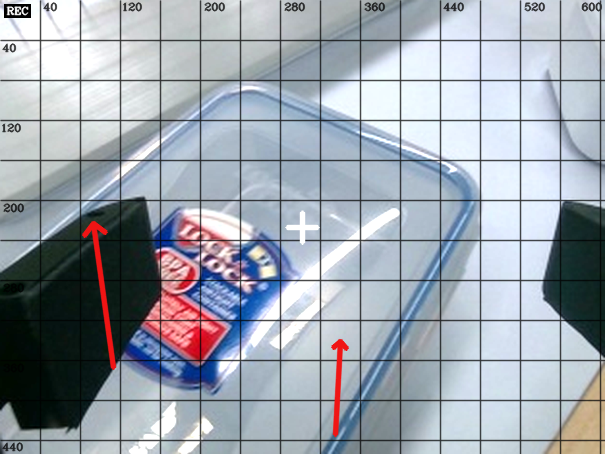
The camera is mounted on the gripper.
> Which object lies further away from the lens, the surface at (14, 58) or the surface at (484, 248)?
the surface at (14, 58)
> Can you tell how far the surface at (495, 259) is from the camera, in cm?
21.1 centimeters
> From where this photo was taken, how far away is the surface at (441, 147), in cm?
25.8 centimeters
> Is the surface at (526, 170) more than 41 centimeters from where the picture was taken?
no
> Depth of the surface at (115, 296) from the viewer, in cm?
8.2 centimeters
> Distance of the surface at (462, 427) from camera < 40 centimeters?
yes
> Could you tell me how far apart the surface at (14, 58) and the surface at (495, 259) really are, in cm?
33.7 centimeters
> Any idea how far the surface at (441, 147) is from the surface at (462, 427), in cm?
16.1 centimeters
